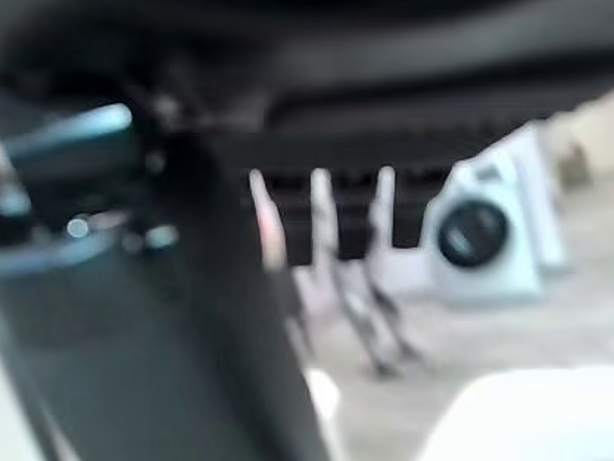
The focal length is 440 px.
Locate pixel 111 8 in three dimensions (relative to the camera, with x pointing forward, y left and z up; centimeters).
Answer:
(5.5, 2.2, 2.5)

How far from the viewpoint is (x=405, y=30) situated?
5.2 centimetres

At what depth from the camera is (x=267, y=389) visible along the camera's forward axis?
8.1cm

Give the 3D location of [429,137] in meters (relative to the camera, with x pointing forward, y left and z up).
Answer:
(0.074, -0.020, 0.015)

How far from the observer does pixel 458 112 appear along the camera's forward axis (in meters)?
0.061

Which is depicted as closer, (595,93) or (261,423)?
(595,93)

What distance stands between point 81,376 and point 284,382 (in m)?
0.034

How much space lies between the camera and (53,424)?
3.36 inches

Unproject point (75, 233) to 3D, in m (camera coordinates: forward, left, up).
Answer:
(0.069, 0.033, -0.001)

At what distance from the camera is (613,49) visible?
54 mm

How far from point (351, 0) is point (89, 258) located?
0.050m

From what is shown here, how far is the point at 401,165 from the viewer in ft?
0.275

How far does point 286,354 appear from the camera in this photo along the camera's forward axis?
8.5 cm

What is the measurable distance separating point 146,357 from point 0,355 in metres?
0.187

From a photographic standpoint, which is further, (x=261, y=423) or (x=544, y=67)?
(x=261, y=423)

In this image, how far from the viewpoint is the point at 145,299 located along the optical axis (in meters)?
0.070

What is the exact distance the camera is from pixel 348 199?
0.136 m
